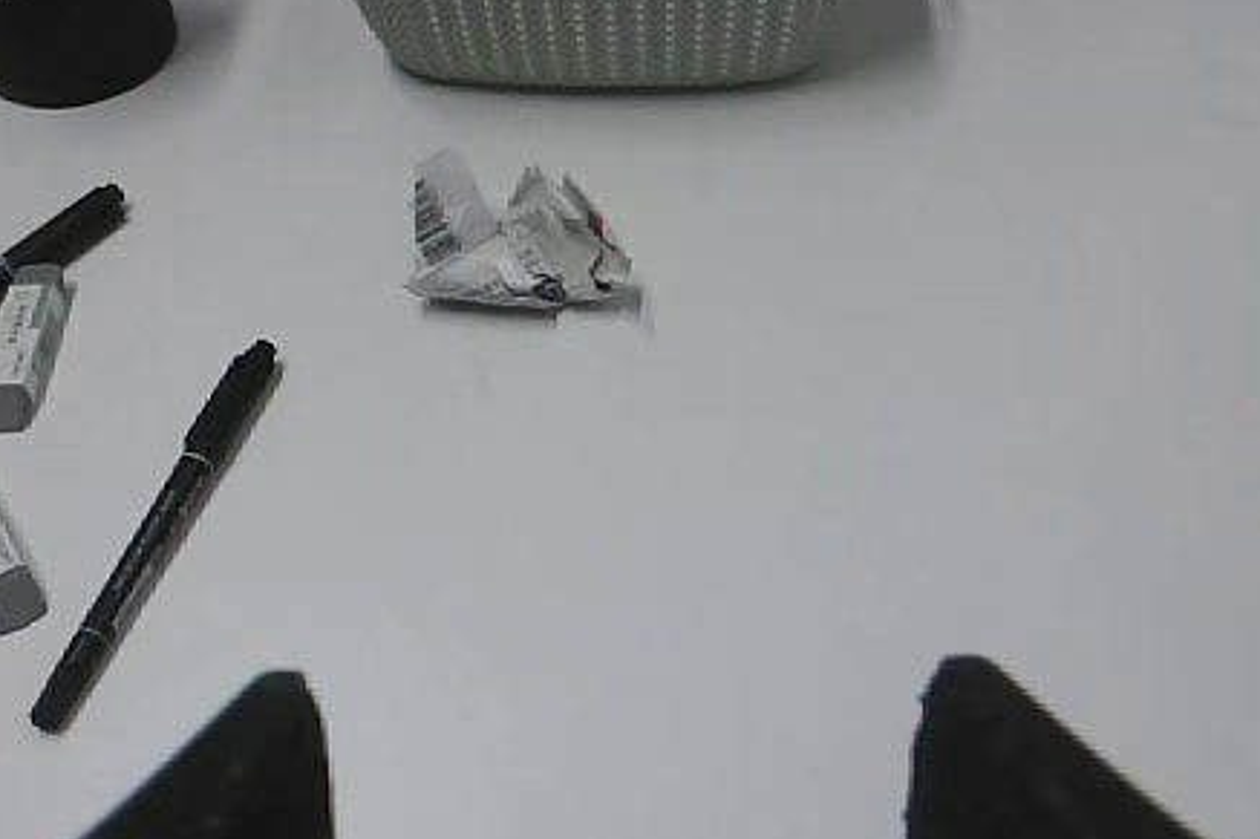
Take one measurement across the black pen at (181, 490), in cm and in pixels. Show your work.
True size ≈ 13.0 cm
Edge pixels: (38, 724), (270, 345)
Size in pixels = √((270 − 38)² + (724 − 345)²) = 444 px
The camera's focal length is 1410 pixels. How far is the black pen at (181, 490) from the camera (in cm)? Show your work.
Distance from the camera = focal length × true size ÷ size in pixels = 1410 × 13.0 ÷ 444 = 41.3 cm
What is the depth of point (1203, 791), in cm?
34.6
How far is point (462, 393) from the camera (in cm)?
42.8
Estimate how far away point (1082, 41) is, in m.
0.522
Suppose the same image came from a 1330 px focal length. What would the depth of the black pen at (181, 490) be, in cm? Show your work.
Distance from the camera = focal length × true size ÷ size in pixels = 1330 × 13.0 ÷ 444 = 38.9 cm
